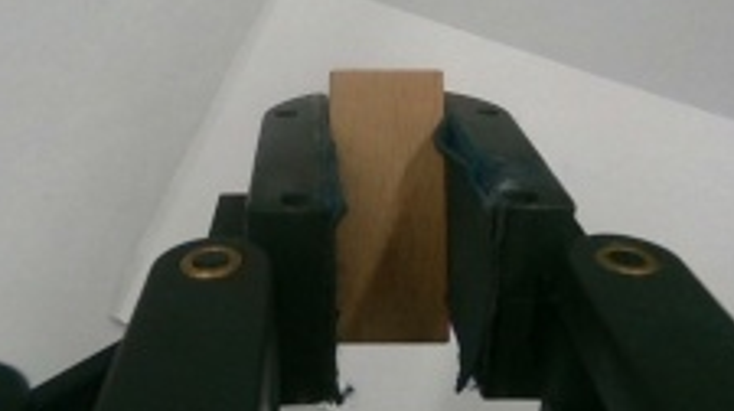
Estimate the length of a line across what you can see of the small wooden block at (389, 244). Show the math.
Physical size ≈ 3.9 cm
Endpoints: (387, 69), (391, 340)
Size in pixels = sqrt((391 - 387)^2 + (340 - 69)^2) = 271 px
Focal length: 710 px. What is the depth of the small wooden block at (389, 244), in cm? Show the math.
Depth = focal length * physical size / size in pixels = 710 * 3.9 / 271 = 10.2 cm
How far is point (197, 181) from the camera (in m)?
0.18
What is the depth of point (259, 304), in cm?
7.1
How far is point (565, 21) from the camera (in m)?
0.19
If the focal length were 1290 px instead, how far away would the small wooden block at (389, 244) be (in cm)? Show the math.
Depth = focal length * physical size / size in pixels = 1290 * 3.9 / 271 = 18.6 cm
